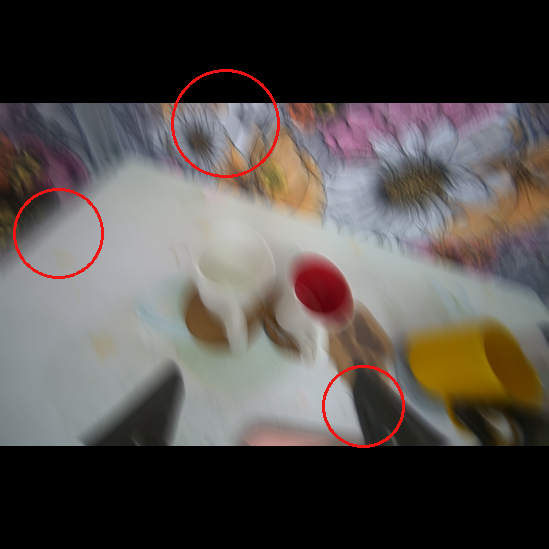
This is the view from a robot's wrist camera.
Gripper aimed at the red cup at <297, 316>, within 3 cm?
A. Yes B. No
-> B
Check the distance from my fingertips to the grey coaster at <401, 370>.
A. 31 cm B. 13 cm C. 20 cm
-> A
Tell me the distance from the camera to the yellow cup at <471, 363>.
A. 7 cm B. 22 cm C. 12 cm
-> B
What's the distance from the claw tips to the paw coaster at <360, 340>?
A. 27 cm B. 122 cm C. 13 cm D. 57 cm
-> A
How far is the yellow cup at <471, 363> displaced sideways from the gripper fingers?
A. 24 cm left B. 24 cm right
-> B
